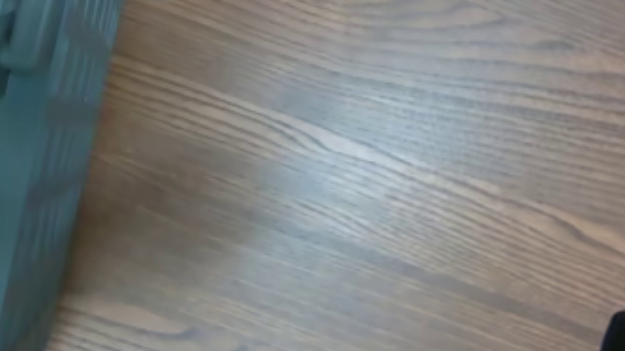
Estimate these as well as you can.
**What's the distance to the surface at column 597, row 256 from the camera position in millimeters? Answer in JSON.**
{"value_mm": 467}

**Depth reading at the surface at column 543, row 335 in millimeters? Answer in JSON.**
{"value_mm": 463}

**How far are the surface at column 368, row 316 and the surface at column 49, row 34 from each other in millimeters? Answer in JSON.**
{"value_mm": 347}

**For this image, determine the depth of the surface at column 368, row 316. (in millimeters) Answer in JSON.**
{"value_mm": 445}

**what depth is the surface at column 49, row 34 at
(in millimeters) Answer in JSON.**
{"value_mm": 142}

**Can you tell how far the surface at column 299, row 271 is from the camera in millimeters? Answer in JSON.**
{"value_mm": 437}

**what is distance of the surface at column 286, row 265 to the camera
(in millimeters) Answer in JSON.**
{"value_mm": 436}

**Depth reading at the surface at column 167, row 23 in millimeters? Answer in JSON.**
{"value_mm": 417}

